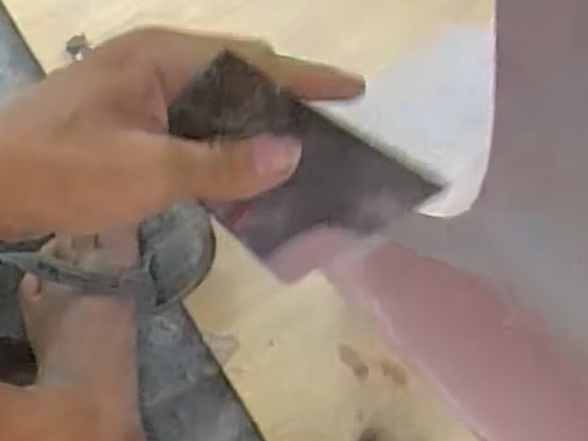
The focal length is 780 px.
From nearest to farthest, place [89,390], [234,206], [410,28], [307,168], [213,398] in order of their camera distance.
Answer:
[307,168], [234,206], [89,390], [213,398], [410,28]

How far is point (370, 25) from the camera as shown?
26.86 inches

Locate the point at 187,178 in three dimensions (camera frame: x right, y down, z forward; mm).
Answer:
(-38, -15, 277)

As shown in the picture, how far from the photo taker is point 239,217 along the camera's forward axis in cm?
34.9

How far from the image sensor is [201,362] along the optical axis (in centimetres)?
58.0

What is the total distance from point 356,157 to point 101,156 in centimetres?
9.6

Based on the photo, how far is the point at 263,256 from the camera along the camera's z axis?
0.362 meters

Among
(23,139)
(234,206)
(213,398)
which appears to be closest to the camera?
(23,139)

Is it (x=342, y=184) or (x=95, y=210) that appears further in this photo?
(x=342, y=184)

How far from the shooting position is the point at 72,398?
1.601 ft

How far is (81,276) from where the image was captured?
516 millimetres

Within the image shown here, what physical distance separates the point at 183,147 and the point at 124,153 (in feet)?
0.077

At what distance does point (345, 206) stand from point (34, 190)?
12.5cm

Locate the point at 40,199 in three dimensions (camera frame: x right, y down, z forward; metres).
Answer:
(-0.089, -0.007, 0.270)

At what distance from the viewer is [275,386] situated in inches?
21.30

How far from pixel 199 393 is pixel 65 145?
34.4 cm

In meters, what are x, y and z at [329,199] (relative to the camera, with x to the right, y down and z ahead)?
(0.015, -0.009, 0.323)

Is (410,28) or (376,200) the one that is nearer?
(376,200)

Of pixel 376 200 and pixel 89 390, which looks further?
pixel 89 390

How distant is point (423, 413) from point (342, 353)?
0.218ft

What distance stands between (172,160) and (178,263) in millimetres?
278

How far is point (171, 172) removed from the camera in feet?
0.896

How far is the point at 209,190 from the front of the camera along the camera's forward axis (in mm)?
288
